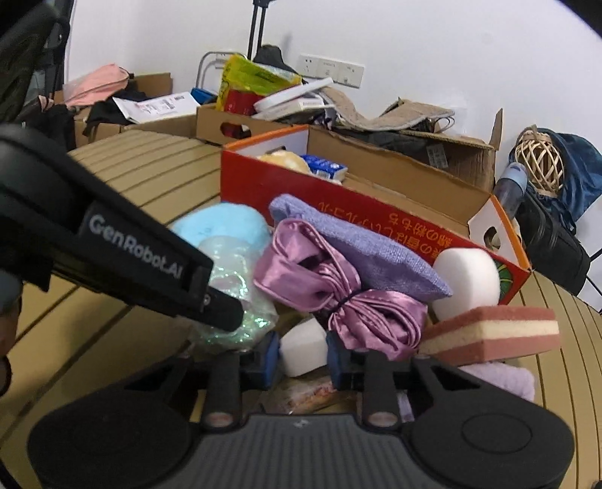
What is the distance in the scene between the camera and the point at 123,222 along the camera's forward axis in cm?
6.0

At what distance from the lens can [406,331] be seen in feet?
0.531

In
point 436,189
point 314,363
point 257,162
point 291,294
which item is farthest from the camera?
point 436,189

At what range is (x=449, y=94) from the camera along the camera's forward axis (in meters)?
0.679

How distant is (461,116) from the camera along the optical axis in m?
0.692

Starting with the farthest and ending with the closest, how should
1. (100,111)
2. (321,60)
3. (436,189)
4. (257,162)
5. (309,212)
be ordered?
(321,60) > (100,111) > (436,189) > (257,162) > (309,212)

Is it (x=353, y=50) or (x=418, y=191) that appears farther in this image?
(x=353, y=50)

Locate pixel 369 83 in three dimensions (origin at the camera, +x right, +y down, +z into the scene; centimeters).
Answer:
(22.8, -64.5, 77.8)

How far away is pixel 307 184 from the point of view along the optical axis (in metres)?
0.235

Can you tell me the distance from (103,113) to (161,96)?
663 mm

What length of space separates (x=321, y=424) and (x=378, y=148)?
41.5cm

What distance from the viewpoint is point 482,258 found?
0.559ft

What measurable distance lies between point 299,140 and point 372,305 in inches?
12.74

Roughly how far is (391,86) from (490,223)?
71.3 cm

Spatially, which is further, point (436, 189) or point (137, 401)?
point (436, 189)

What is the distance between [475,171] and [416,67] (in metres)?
0.504

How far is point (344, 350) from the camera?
110 mm

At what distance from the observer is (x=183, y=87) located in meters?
1.051

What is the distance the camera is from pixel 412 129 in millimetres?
484

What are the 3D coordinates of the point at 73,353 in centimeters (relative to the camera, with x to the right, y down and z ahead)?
(-15.2, 5.4, 13.3)

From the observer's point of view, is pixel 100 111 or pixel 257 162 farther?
pixel 100 111

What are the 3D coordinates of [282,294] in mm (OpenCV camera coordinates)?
(-11, 13, 159)

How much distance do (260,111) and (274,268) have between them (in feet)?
1.316
